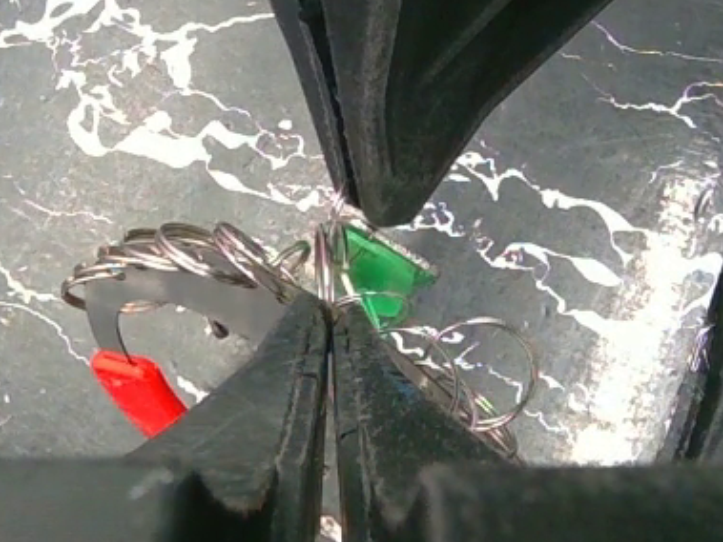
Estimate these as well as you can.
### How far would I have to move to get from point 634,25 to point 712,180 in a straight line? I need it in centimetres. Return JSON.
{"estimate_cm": 5.9}

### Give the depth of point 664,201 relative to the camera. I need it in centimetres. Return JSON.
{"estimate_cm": 26.2}

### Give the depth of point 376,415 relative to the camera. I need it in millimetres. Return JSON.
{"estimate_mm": 91}

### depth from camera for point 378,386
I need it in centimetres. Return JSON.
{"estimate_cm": 10.0}

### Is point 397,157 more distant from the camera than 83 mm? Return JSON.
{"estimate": true}

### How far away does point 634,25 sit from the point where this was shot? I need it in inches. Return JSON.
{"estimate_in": 10.9}

